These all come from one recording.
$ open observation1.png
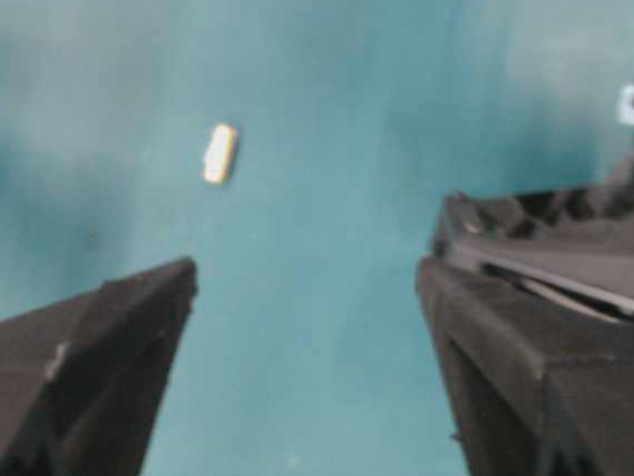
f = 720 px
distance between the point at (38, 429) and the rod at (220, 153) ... 24.1 cm.
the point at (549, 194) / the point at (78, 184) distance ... 20.6 cm.
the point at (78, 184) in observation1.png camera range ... 32.4 cm.
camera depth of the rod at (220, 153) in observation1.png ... 32.2 cm.
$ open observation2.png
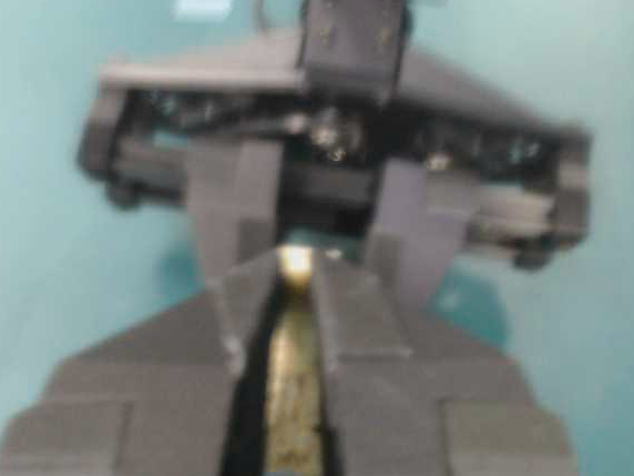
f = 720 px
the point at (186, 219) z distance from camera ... 27.5 cm.
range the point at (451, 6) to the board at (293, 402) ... 28.6 cm.
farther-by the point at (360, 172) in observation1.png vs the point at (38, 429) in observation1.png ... 23.9 cm.
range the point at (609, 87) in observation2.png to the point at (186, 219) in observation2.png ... 21.0 cm.
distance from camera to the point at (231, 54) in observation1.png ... 33.3 cm.
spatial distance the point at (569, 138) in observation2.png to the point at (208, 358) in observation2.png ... 16.1 cm.
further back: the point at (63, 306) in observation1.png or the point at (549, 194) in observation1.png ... The point at (549, 194) in observation1.png.
